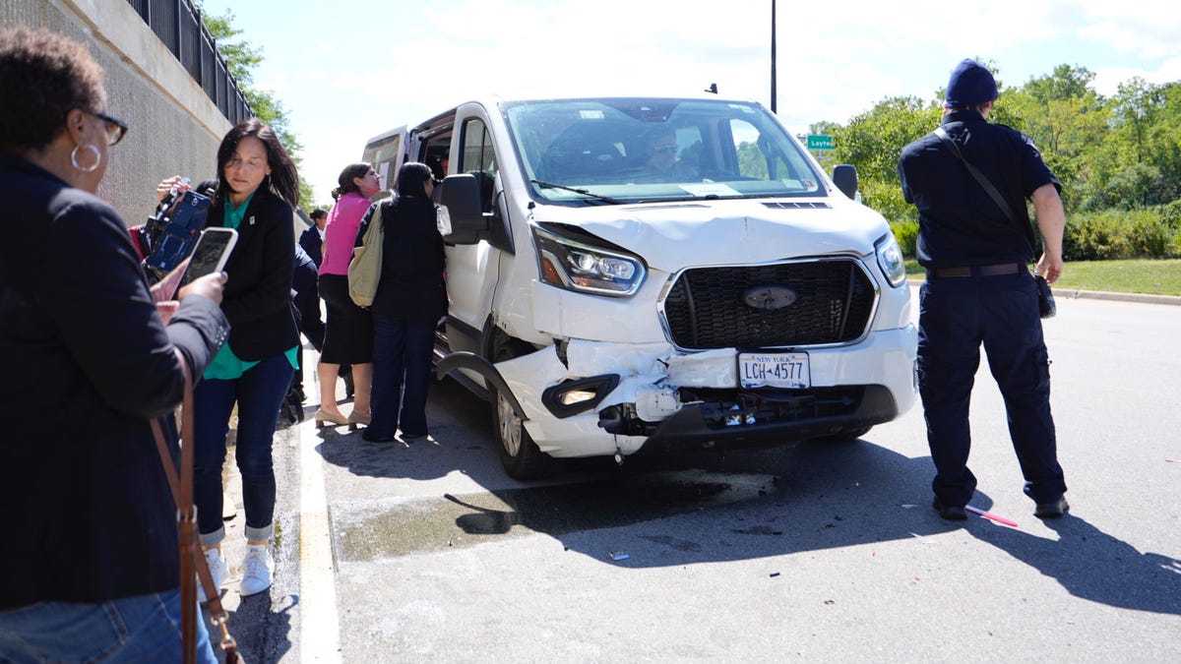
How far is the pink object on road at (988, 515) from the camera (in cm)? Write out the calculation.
Opposite edges: (965, 507), (1018, 527)
Actual size ≈ 26.6 cm
Size in pixels = √((1018 − 965)² + (527 − 507)²) = 57 px
Focal length ≈ 1060 px
Depth = focal length × actual size / size in pixels = 1060 × 26.6 / 57 = 494.7 cm
